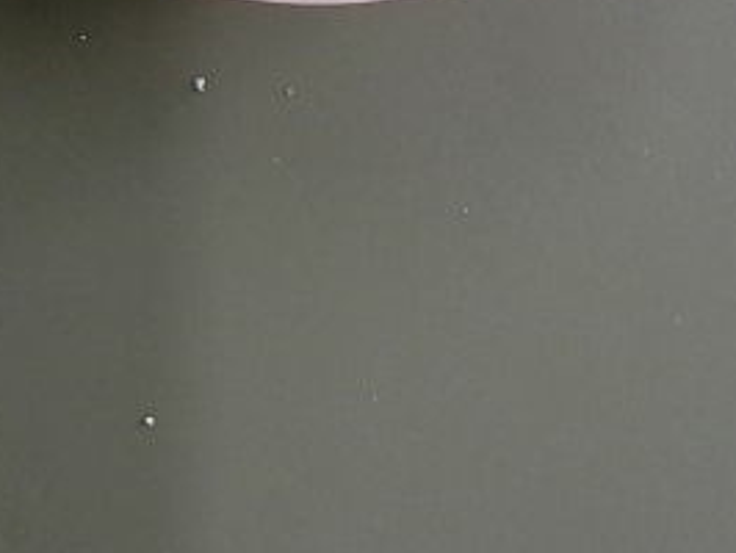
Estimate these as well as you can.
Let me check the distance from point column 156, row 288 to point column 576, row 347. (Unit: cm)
12.3 cm

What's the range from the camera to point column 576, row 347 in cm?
37.5 cm

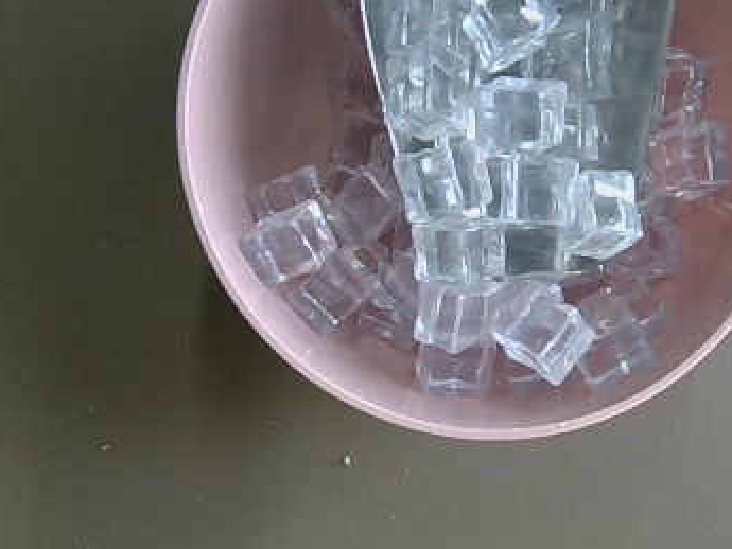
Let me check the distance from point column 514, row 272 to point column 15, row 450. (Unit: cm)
21.9 cm

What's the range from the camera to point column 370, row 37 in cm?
32.0 cm

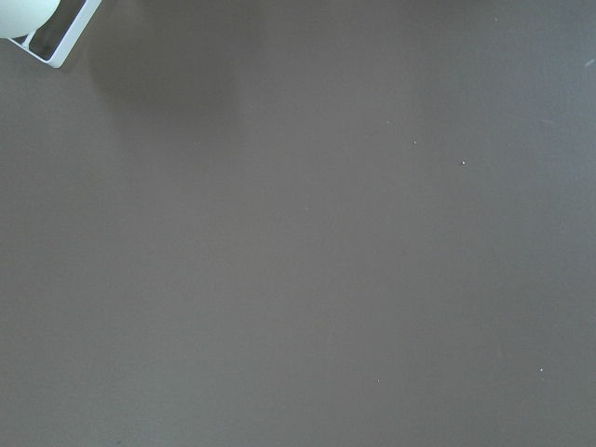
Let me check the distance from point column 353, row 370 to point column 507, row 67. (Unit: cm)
27.1 cm

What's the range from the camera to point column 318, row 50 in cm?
34.3 cm

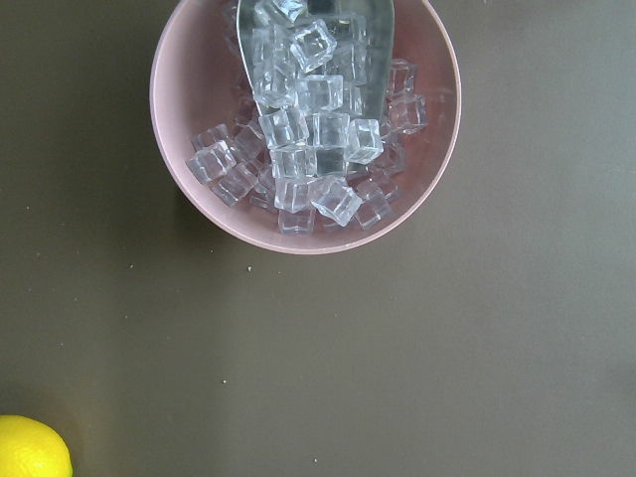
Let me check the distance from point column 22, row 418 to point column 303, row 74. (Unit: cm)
34.4 cm

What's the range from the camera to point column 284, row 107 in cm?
29.9 cm

